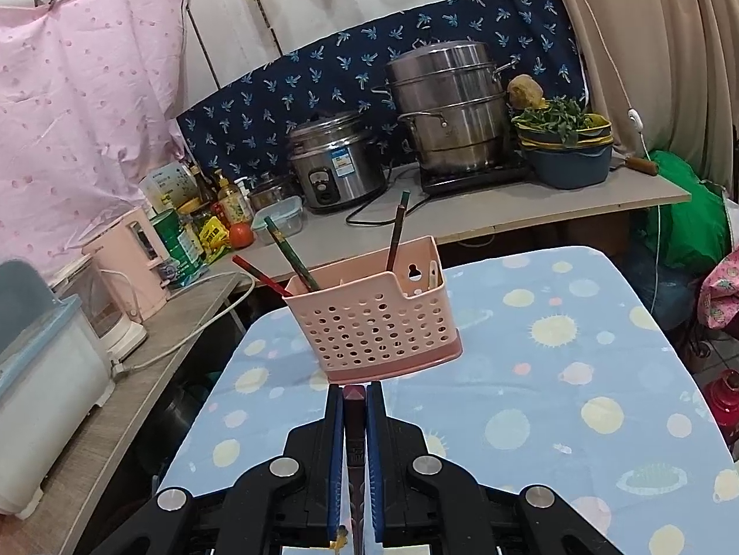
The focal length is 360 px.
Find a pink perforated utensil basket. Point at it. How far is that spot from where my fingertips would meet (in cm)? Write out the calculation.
Where the fingertips would meet: at (358, 406), depth ≈ 12.9 cm
Pink perforated utensil basket: at (374, 323), depth ≈ 42.7 cm
Ahead = object depth − fingertip depth = 42.7 − 12.9 = 29.8 cm
Right of the fingertips ≈ 2.1 cm
Down from the fingertips ≈ -1.6 cm
Straight-line distance = √(ahead² + right² + down²) = √(29.8² + 2.1² + (-1.6)²) = 29.9 cm
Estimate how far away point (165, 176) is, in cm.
113.5
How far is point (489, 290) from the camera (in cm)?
54.0
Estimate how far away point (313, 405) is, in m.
0.472
